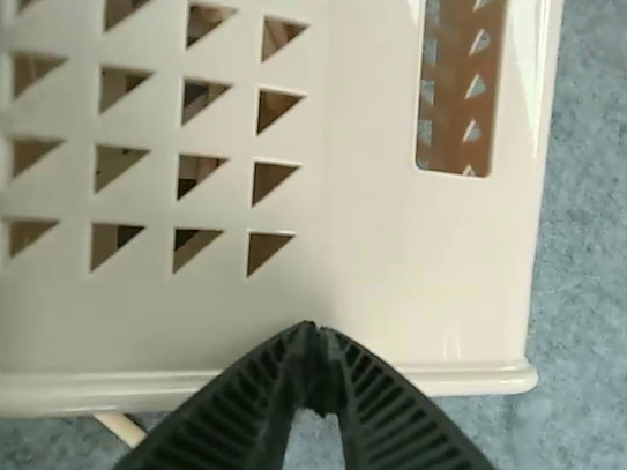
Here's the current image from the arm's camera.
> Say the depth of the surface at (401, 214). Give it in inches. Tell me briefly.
Depth: 5.4 inches.
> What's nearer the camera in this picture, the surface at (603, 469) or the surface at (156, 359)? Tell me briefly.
The surface at (156, 359) is nearer the lens.
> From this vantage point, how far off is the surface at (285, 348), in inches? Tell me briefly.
Somewhere near 4.6 inches.
